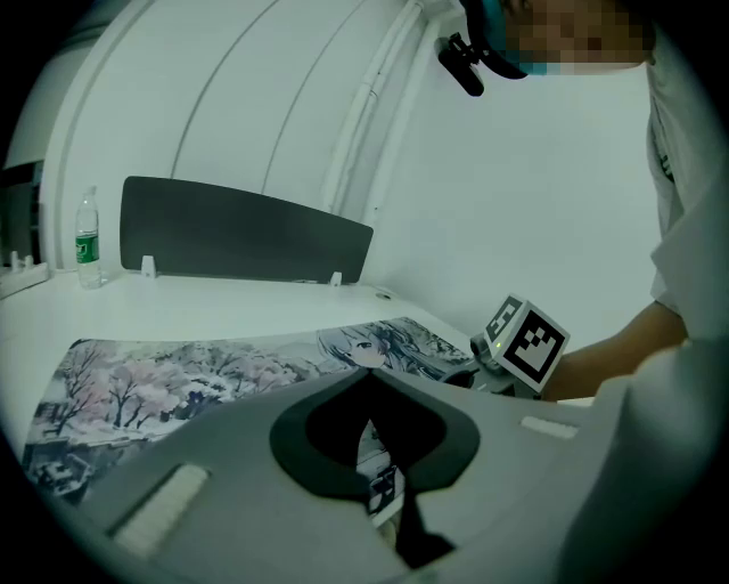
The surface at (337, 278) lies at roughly 642 millimetres from the camera.
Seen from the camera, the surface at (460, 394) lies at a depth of 71 millimetres.
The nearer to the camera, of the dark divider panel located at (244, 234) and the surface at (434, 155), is the dark divider panel located at (244, 234).
